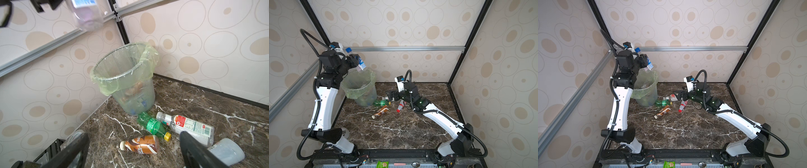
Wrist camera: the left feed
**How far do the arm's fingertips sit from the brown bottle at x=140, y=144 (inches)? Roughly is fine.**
Around 12 inches.

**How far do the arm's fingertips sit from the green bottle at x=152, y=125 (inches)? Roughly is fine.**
Around 13 inches.

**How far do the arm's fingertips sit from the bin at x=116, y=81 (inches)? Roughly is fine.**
Around 10 inches.

